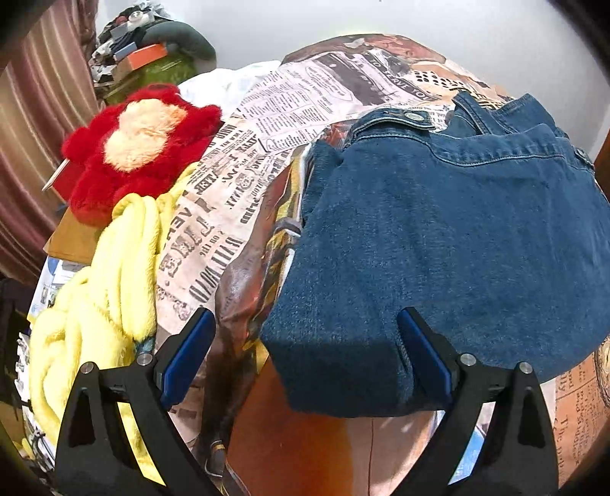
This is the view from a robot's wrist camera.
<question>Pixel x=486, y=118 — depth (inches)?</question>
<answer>6.9in</answer>
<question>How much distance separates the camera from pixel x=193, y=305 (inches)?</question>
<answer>5.4in</answer>
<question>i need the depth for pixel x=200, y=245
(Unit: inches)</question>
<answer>6.6in</answer>
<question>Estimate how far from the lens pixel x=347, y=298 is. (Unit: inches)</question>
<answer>4.3in</answer>
